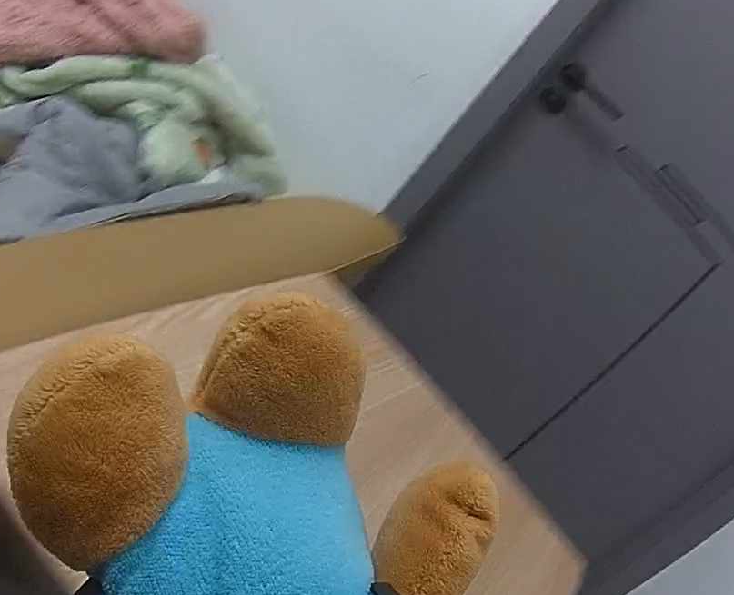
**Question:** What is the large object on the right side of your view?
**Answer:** A grey door

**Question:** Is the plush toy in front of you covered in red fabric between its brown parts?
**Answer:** No, the fabric between its brown parts is bright blue.

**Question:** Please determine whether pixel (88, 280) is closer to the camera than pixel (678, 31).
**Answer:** Yes

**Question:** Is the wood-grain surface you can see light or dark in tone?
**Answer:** Light

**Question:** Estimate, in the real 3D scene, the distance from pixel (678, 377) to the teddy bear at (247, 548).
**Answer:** 1.33 m

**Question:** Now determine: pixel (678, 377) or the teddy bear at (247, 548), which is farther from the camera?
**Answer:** Pixel (678, 377)

